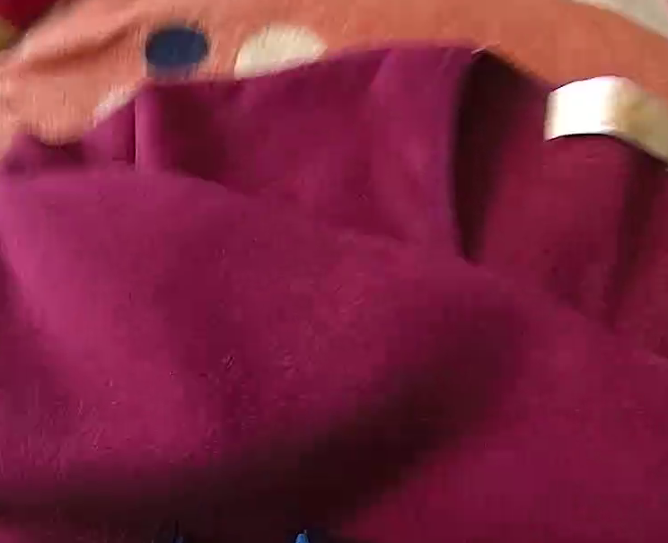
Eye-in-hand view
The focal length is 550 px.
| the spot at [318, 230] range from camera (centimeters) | 14.5 |
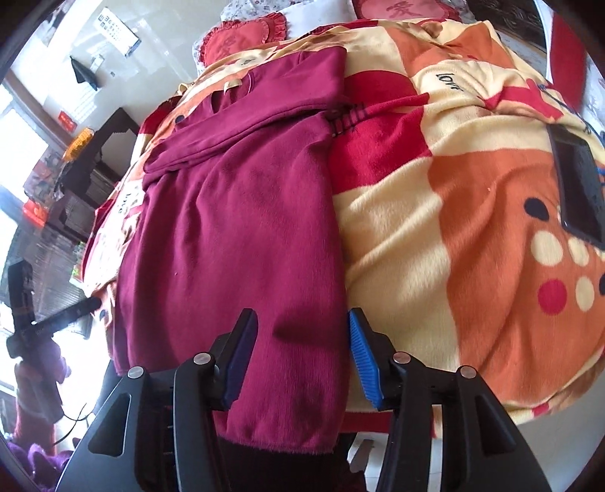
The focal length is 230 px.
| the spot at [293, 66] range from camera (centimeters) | 28.8 |
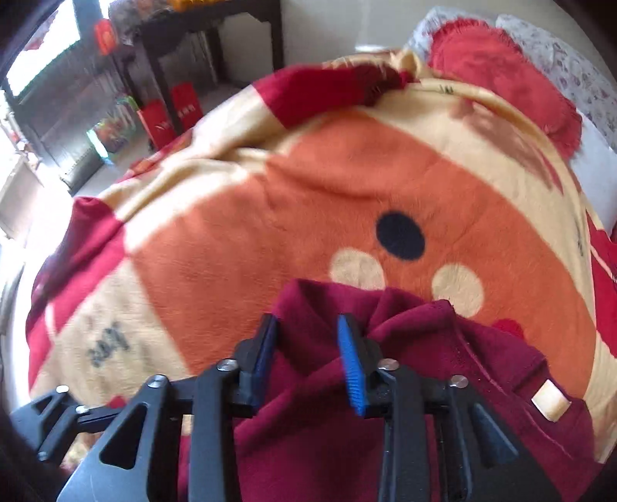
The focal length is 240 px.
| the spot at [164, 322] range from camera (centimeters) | 13.7 |
